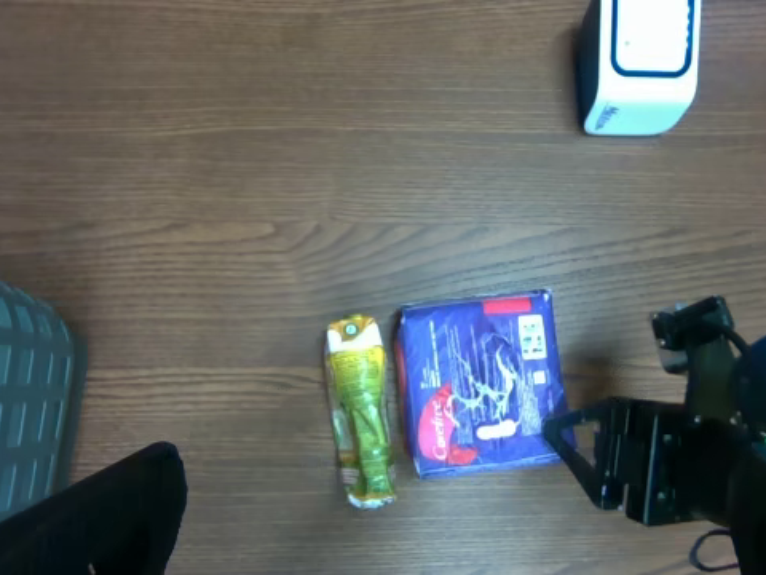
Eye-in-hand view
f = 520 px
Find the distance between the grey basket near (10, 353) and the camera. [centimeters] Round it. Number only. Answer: 31
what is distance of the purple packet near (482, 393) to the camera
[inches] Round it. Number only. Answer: 15
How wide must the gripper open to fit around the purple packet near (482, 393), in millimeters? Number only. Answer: 120
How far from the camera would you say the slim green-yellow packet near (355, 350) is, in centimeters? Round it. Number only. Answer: 38
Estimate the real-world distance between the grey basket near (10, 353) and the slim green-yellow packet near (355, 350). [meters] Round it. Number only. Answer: 0.21
